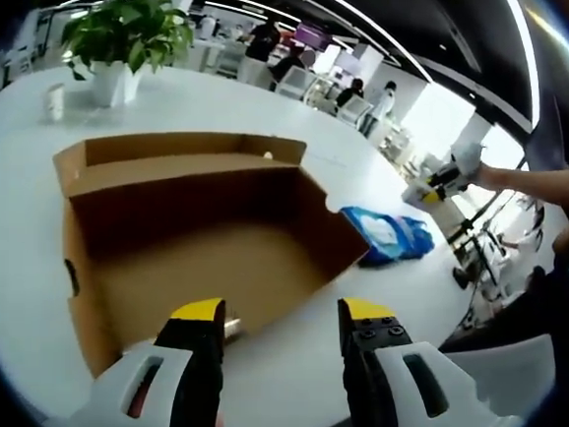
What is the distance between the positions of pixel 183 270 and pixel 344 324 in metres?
0.184

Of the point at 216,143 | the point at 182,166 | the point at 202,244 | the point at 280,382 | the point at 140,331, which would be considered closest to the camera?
the point at 140,331

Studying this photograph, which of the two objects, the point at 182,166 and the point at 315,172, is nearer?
the point at 182,166

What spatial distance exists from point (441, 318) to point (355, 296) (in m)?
0.280

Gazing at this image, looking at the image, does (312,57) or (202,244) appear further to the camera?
(312,57)

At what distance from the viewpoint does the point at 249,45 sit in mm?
2012

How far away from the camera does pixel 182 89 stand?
550 millimetres

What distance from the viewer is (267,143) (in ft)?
1.122

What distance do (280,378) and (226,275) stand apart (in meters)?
0.133

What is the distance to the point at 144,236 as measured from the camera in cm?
20.2

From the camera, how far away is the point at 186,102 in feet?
1.599

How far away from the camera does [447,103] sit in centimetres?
347.1

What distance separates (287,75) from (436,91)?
14.517 ft

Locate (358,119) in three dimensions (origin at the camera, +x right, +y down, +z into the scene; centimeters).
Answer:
(118.7, -149.3, 294.1)

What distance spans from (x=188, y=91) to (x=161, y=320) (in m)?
0.676

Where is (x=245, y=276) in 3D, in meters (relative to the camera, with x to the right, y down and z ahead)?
(-0.046, 0.076, 0.238)

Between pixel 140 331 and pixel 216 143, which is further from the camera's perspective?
pixel 216 143

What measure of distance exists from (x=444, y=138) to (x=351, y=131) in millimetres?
4538

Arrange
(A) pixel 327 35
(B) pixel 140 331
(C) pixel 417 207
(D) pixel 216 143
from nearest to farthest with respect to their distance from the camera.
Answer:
1. (B) pixel 140 331
2. (D) pixel 216 143
3. (C) pixel 417 207
4. (A) pixel 327 35

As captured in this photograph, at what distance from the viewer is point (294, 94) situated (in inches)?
99.25

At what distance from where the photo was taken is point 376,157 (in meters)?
0.895

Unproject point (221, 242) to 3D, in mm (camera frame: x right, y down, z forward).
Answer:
(-79, 37, 256)

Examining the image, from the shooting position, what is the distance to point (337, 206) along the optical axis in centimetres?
43.8
